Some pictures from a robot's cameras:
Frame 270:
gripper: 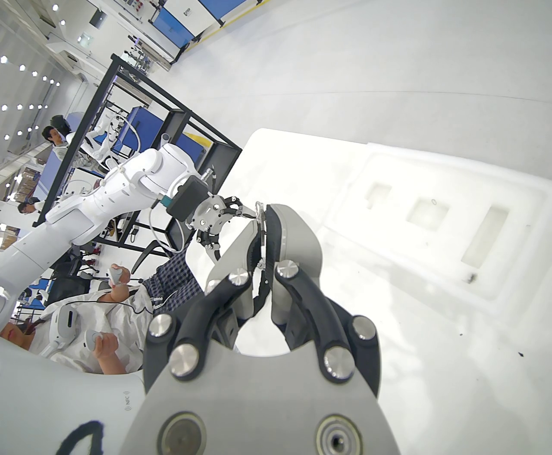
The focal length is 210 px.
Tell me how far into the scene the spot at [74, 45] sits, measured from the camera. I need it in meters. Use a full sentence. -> The distance from the camera to the spot at [74, 45] is 4.632 m.
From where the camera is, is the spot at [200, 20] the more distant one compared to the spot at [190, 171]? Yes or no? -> Yes
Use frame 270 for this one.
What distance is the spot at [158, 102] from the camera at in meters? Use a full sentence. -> The spot at [158, 102] lies at roughly 1.172 m from the camera.
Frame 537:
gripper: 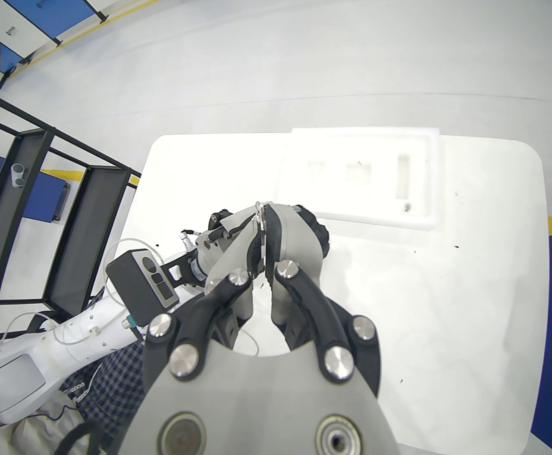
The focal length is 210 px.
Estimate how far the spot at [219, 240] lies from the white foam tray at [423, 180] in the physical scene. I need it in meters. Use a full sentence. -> The direct distance between the white foam tray at [423, 180] and the spot at [219, 240] works out to 0.404 m.
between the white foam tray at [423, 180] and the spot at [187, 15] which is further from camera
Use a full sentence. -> Checking the white foam tray at [423, 180] against the spot at [187, 15], the farther from the camera turns out to be the spot at [187, 15].
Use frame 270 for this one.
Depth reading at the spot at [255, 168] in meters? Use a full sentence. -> The distance from the camera to the spot at [255, 168] is 0.727 m.
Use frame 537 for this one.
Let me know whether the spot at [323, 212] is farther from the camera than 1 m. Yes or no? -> No
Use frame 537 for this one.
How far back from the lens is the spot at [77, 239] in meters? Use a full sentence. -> The spot at [77, 239] appears at a camera distance of 1.021 m.
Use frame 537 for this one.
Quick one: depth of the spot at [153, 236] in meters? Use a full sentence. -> From the lens, the spot at [153, 236] is about 0.593 m away.
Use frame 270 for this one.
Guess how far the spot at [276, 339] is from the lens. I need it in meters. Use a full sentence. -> The image puts the spot at [276, 339] at a depth of 0.469 m.
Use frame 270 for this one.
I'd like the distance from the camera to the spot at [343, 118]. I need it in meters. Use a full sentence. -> From where the picture was taken, the spot at [343, 118] is about 1.355 m away.
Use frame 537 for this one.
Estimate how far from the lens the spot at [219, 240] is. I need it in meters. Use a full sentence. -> The distance between the lens and the spot at [219, 240] is 0.242 m.
